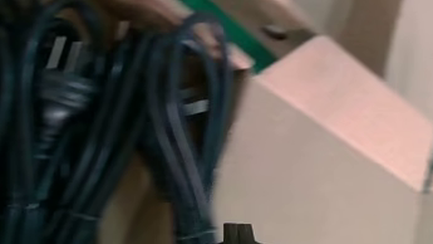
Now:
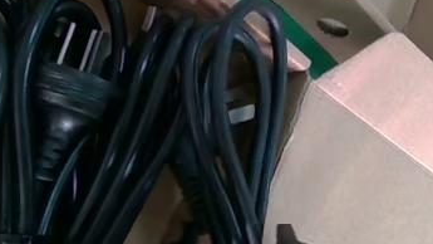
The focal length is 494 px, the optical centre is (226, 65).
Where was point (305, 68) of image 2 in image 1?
[249, 66]
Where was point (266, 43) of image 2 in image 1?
[214, 48]
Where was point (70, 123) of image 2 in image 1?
[62, 114]
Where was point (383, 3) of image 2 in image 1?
[321, 10]
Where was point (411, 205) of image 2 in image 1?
[339, 175]
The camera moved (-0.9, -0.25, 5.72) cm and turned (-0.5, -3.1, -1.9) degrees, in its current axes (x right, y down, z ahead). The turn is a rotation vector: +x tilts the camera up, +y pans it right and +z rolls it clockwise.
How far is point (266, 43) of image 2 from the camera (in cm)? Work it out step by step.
Same point in image 1: (214, 48)
Lens distortion: small
With the camera's turn undone = (214, 48) rotated by (0.5, 3.1, 1.9) degrees = (241, 44)
Disparity in x = 241 - 266 = -25 px
Pixels from centre = 241 - 226 = 15 px
Depth = (focal length · move right - pixels from centre · move ahead) / disparity = (494 · (-0.9) - 15 · 5.72) / (-25) = (-444.6 - 85.8) / (-25) = -530.4 / (-25) = 21.2 cm
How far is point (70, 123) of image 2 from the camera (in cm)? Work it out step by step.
Same point in image 1: (62, 114)
Lens distortion: small
With the camera's turn undone = (62, 114) rotated by (0.5, 3.1, 1.9) degrees = (90, 104)
Disparity in x = 90 - 70 = 20 px
Pixels from centre = 90 - 226 = -136 px
Depth = (focal length · move right - pixels from centre · move ahead) / disparity = (494 · (-0.9) - (-136) · 5.72) / 20 = (-444.6 - (-777.92)) / 20 = 333.32 / 20 = 16.7 cm
